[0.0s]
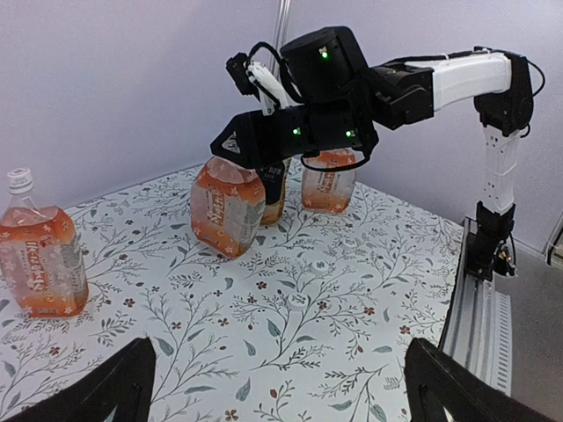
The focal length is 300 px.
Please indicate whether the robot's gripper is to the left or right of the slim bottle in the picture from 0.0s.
right
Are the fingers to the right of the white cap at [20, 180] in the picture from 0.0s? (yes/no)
Yes
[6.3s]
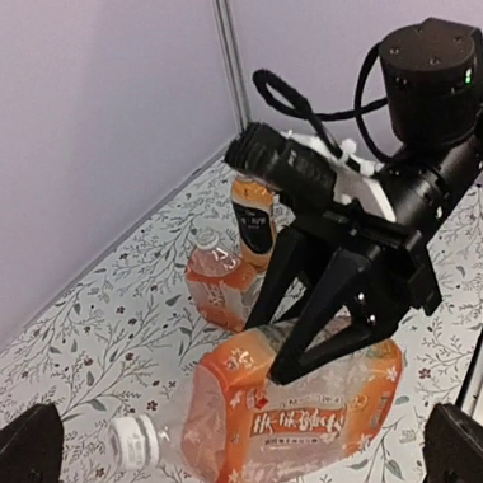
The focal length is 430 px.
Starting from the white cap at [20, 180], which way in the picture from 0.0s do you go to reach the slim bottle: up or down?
down
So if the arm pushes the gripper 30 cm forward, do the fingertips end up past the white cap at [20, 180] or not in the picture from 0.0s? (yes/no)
Yes
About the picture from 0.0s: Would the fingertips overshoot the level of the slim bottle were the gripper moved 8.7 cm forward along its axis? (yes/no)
No
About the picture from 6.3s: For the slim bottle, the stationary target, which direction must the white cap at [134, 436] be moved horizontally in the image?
right
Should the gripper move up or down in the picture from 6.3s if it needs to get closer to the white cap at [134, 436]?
down
